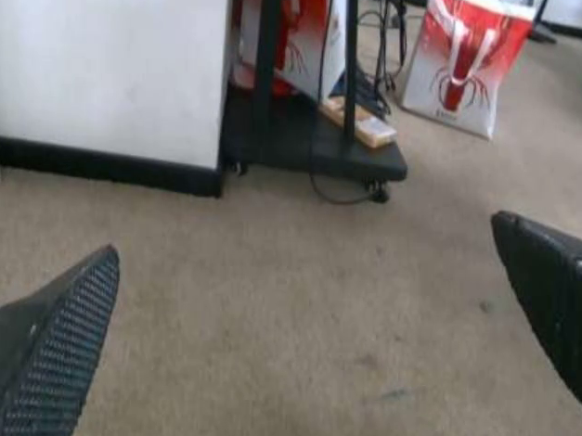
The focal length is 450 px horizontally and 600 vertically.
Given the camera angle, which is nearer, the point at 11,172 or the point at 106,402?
the point at 106,402

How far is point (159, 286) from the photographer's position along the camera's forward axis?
28.45 inches

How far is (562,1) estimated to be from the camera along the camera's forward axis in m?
2.88

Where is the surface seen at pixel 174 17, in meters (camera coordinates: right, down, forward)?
(-0.206, -0.267, 0.783)

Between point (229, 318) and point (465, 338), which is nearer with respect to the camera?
point (229, 318)

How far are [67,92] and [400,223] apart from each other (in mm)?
710

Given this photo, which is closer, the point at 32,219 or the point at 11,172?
the point at 32,219

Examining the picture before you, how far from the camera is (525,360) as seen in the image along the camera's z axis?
2.550 feet

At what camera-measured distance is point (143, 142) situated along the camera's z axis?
87.6cm

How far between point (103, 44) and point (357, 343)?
59.3 centimetres

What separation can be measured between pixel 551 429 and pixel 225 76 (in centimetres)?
71.0

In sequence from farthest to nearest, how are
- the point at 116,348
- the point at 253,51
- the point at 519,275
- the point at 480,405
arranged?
1. the point at 253,51
2. the point at 480,405
3. the point at 116,348
4. the point at 519,275

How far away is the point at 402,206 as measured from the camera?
1.05 m

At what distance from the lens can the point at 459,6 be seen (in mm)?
1347

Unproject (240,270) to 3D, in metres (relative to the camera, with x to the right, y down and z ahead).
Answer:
(-0.088, 0.069, 0.791)

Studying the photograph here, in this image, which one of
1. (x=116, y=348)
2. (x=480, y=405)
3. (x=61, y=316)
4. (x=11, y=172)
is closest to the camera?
(x=61, y=316)

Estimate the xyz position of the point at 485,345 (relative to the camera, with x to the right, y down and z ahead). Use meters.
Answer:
(0.327, 0.162, 0.783)

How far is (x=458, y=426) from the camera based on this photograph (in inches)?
25.68

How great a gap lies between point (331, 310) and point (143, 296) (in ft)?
1.01

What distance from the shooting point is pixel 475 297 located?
0.87 meters

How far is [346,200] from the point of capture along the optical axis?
101.9 centimetres

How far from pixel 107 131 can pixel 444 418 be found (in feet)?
2.30

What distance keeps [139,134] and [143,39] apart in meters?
0.14
